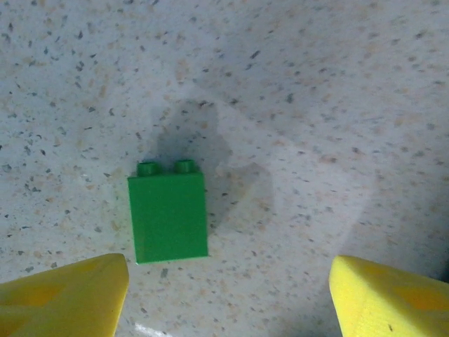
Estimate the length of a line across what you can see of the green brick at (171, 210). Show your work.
Real span ≈ 3.1 cm
Endpoints: (131, 214), (206, 207)
Apparent span = √((206 − 131)² + (214 − 207)²) = 75 px
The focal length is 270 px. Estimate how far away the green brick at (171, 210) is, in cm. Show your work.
Distance = focal length × real span / apparent span = 270 × 3.1 / 75 = 11.2 cm
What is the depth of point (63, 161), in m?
0.121
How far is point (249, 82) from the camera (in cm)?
12.7
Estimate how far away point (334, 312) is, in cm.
15.3
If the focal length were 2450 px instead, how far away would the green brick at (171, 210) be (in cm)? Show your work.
Distance = focal length × real span / apparent span = 2450 × 3.1 / 75 = 101.3 cm
